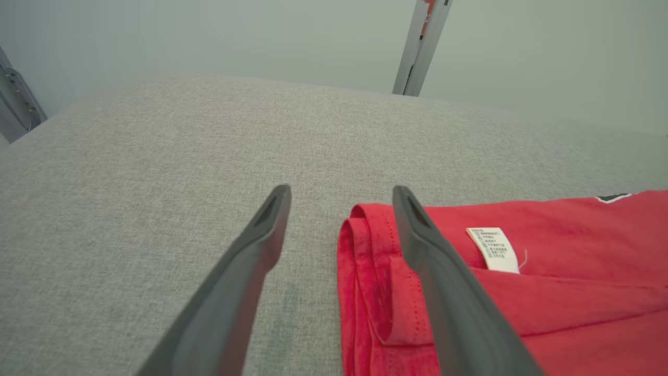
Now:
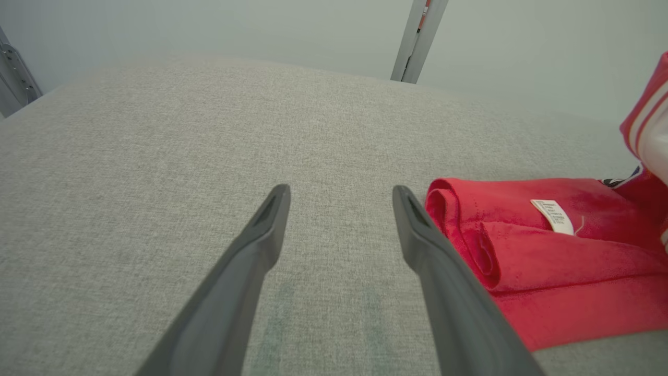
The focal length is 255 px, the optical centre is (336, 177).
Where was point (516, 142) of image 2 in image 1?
[531, 159]
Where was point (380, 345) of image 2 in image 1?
out of view
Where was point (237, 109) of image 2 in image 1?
[237, 135]
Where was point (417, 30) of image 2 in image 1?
[420, 37]
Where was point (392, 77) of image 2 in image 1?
[395, 88]
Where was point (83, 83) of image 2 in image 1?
[79, 111]
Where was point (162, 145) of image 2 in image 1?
[158, 180]
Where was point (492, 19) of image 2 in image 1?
[495, 26]
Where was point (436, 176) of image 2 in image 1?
[448, 203]
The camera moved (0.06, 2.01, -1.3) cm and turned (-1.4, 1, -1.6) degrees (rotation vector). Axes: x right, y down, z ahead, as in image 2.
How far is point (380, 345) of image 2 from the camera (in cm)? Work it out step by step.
Same point in image 1: out of view, so can't triangulate
Depth by eye ≈ 13.3 cm
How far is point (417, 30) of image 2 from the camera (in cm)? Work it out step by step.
Same point in image 1: (420, 37)
Lens distortion: small
With the camera's turn undone = (420, 37) rotated by (1.4, -1, 1.6) degrees = (420, 32)
Shift in x = 420 - 417 = 3 px, too small to triangulate
Depth by eye ≈ 62.6 cm
